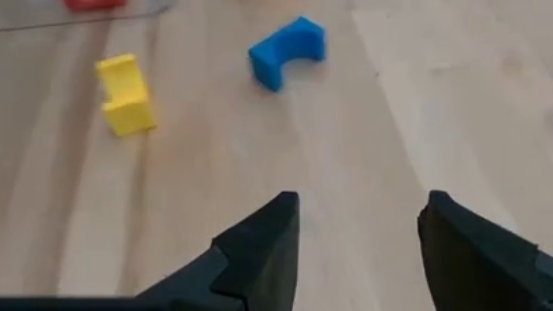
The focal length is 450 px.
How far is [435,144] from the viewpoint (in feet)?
1.02

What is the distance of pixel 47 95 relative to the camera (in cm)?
39.9

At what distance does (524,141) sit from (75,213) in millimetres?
316

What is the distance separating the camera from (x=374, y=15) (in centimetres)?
41.1

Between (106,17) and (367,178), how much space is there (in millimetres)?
323

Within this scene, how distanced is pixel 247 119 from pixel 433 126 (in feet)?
0.47

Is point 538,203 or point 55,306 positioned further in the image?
point 538,203

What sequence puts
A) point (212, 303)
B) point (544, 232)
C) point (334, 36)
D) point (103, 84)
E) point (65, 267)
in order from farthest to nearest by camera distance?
1. point (334, 36)
2. point (103, 84)
3. point (65, 267)
4. point (544, 232)
5. point (212, 303)

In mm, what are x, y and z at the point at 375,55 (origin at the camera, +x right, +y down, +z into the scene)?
(87, -87, 377)

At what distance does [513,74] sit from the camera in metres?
0.34

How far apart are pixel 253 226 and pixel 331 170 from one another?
229 millimetres

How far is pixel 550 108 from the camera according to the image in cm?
31.4

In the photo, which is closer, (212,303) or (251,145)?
(212,303)

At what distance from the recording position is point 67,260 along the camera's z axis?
296 millimetres

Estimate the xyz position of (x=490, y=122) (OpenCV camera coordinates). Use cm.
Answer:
(16.0, -2.4, 31.4)

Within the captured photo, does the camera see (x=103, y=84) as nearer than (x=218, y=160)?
No

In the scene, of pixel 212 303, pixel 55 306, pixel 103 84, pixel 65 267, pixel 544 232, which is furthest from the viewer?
pixel 103 84

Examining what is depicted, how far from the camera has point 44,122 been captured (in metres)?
0.38

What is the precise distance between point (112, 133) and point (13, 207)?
8.2 cm

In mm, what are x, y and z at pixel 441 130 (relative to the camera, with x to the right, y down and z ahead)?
(122, -18, 316)

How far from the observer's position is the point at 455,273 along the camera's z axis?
0.08 metres

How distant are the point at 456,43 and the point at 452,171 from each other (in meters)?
0.14

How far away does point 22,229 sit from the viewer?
0.32 metres
